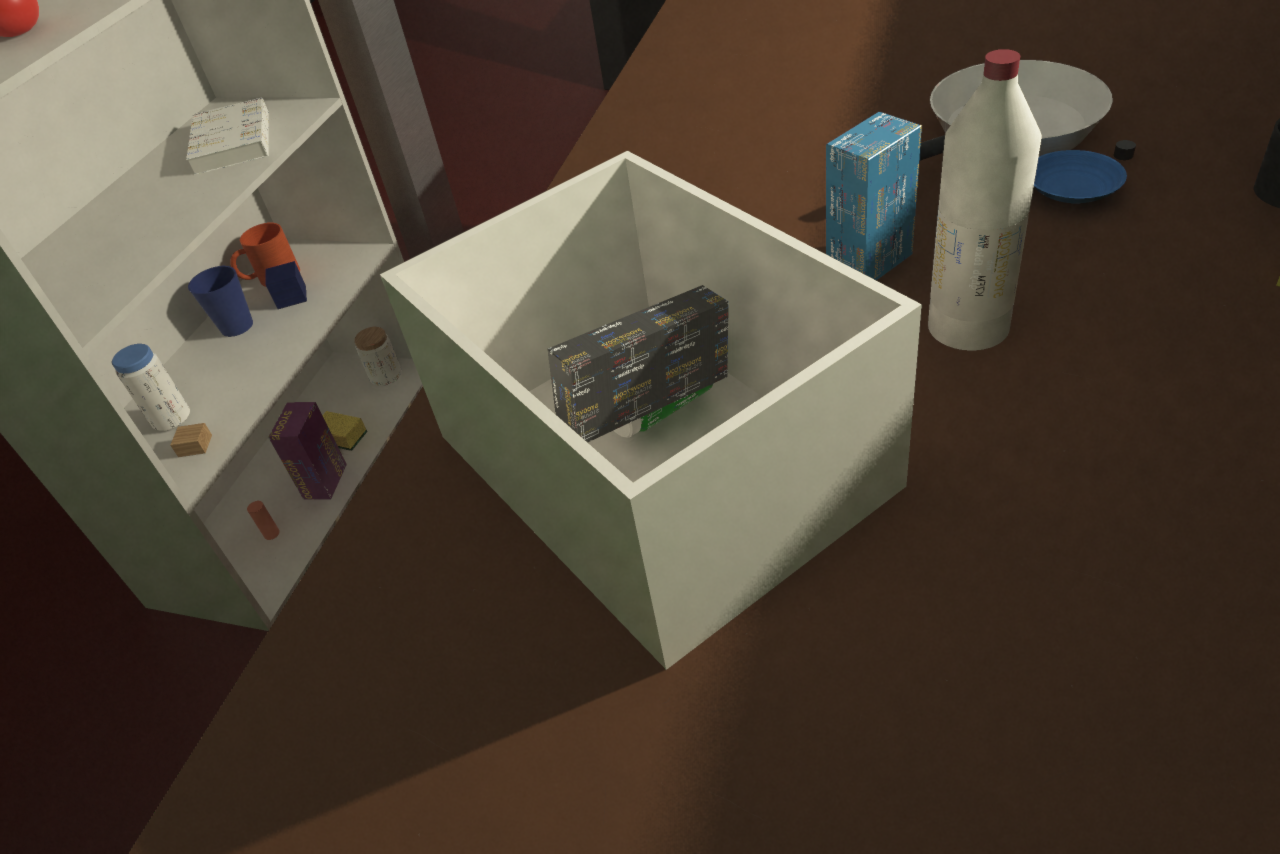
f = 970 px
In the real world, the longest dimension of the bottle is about 31.4 cm.
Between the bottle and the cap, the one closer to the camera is the bottle.
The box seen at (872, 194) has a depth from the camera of 108.1 cm.
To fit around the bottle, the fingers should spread 8.6 cm.
